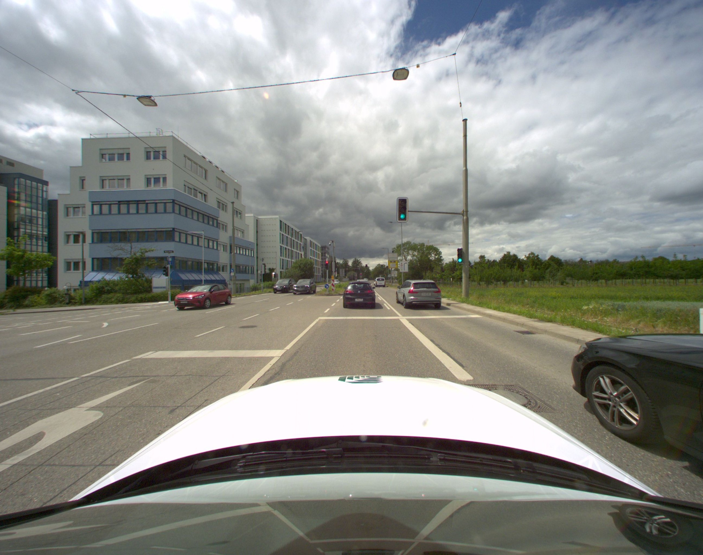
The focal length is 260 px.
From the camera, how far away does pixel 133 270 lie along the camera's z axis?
82.5 ft

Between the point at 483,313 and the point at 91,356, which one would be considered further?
the point at 483,313

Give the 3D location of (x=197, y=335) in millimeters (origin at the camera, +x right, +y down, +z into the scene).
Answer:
(-4488, 1673, 7444)

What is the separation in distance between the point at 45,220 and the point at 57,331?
58.0m

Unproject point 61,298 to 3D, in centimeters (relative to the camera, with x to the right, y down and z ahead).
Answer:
(-2709, 205, 2417)

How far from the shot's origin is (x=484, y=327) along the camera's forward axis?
790 centimetres

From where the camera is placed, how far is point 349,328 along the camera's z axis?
8.09m

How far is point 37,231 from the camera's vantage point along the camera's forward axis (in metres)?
45.5

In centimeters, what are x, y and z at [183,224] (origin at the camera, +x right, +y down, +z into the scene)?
(-2347, -687, 3564)

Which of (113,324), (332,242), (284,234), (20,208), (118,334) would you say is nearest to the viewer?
(118,334)

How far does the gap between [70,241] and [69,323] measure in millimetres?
36143

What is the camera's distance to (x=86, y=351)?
20.2ft

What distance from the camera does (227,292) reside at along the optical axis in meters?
17.8

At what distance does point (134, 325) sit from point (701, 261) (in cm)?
8782

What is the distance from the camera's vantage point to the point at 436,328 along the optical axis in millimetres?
7866

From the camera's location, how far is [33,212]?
1733 inches

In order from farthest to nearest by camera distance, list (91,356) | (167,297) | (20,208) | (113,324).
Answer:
(20,208) → (167,297) → (113,324) → (91,356)

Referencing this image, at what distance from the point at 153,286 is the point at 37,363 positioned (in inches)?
936

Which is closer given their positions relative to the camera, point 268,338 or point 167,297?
point 268,338

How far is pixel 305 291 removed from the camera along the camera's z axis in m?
28.1

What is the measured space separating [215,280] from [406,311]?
37.7m

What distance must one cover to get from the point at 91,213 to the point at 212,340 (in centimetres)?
4288

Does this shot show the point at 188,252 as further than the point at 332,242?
Yes
